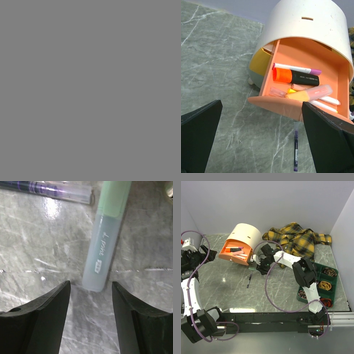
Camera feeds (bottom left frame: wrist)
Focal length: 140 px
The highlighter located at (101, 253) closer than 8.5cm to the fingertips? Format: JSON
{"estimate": true}
